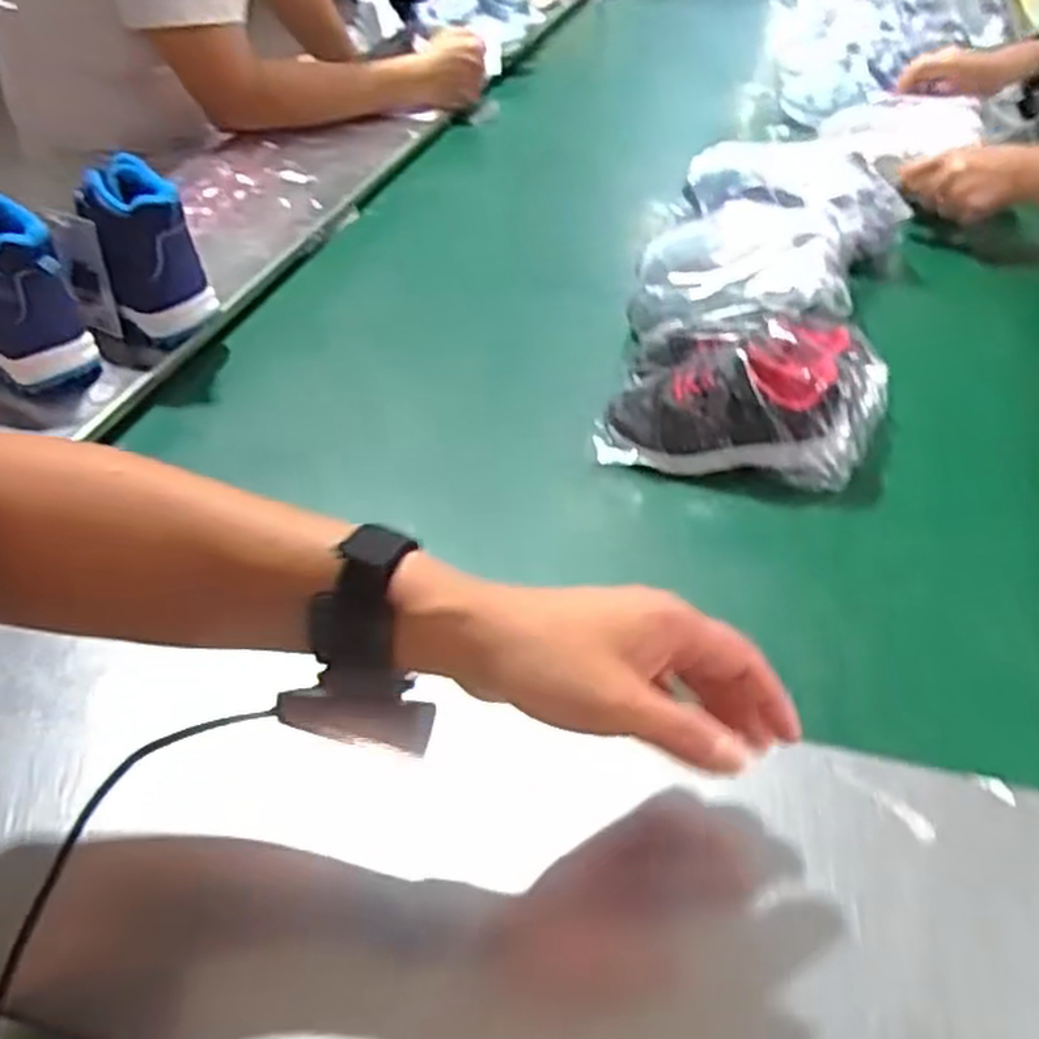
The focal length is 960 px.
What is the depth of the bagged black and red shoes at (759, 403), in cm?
76.6
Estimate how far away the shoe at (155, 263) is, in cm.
84.6
